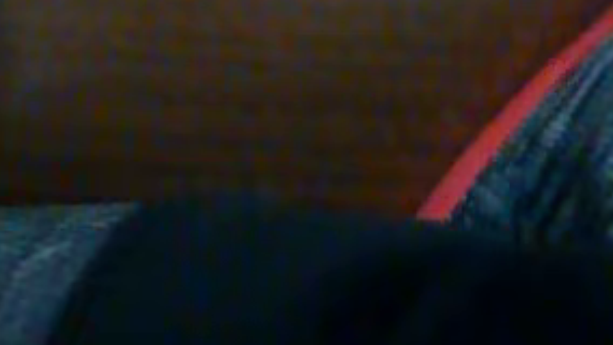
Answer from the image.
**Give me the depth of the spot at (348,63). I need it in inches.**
Around 3.7 inches.

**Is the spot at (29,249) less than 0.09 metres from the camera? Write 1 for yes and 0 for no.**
1

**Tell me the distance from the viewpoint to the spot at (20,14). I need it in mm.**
Around 84 millimetres.

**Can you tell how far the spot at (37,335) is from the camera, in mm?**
Around 58 millimetres.

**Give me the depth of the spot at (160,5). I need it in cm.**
Around 8.7 centimetres.

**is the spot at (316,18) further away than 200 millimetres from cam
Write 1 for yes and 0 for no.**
0

